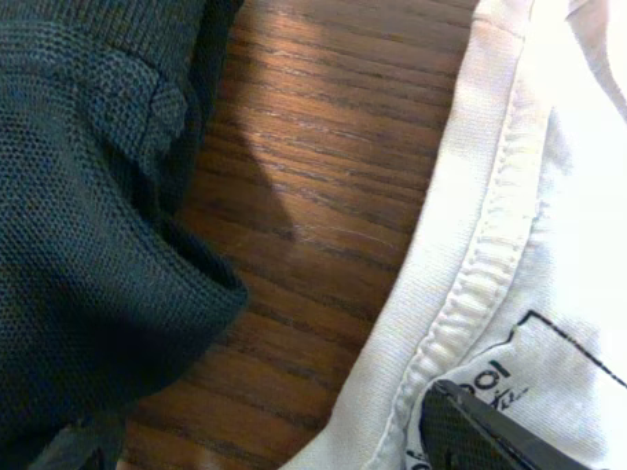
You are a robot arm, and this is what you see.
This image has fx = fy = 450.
Operator: how much do we shift the wrist sideways to center the fingers on the white fabric at pixel 553,283
Robot: Right by 61 mm
